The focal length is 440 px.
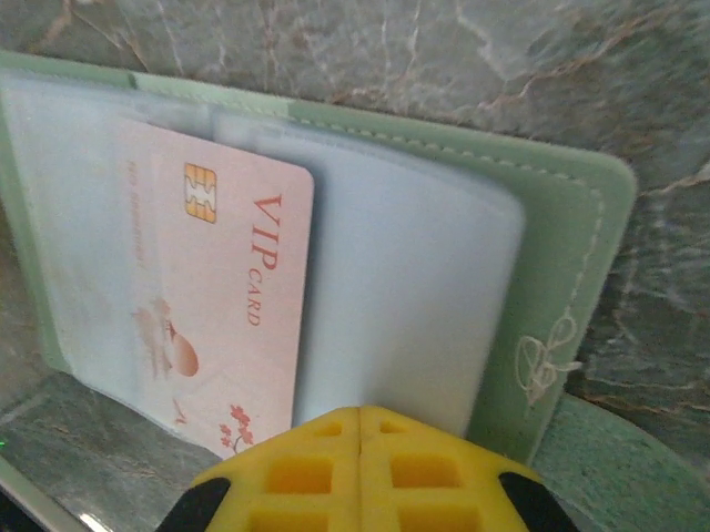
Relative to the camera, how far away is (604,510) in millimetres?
81

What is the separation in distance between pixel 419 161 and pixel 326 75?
0.078 feet

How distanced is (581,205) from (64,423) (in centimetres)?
22.1

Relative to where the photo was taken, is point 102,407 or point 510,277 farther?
point 102,407

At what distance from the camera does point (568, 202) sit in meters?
0.067

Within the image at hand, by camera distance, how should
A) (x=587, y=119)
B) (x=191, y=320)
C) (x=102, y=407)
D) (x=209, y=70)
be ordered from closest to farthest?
1. (x=587, y=119)
2. (x=209, y=70)
3. (x=191, y=320)
4. (x=102, y=407)

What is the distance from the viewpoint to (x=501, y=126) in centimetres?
6.8

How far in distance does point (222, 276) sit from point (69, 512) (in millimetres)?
222

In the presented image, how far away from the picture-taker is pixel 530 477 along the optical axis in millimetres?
62

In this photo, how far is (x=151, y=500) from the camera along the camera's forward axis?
0.574 ft

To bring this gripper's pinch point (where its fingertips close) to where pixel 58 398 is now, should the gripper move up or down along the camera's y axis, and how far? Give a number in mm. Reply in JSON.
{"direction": "down", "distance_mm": 23}

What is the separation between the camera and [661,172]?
0.061m

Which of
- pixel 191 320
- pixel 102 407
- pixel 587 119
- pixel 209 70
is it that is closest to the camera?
pixel 587 119

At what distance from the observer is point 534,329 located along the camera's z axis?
0.076 meters

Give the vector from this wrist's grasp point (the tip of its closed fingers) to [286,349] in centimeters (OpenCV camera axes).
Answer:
(-1.7, -1.5, 0.5)

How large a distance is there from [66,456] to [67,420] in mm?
28

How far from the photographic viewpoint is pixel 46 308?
5.79 inches

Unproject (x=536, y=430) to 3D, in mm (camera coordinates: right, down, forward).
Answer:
(34, 32, 82)

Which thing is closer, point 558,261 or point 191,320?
point 558,261

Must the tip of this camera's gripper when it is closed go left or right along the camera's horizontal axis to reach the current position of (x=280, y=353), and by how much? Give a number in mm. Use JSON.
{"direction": "left", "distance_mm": 19}

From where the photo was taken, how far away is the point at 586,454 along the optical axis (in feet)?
0.259

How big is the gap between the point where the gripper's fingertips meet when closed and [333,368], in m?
0.013

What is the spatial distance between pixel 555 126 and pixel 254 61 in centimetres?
5.7

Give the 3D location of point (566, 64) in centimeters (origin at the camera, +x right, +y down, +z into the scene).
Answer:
(3.0, -2.8, 6.2)

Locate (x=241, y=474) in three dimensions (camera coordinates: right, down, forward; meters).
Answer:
(-0.018, 0.032, 0.065)

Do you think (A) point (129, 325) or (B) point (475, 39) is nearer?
(B) point (475, 39)

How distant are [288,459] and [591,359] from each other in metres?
0.054
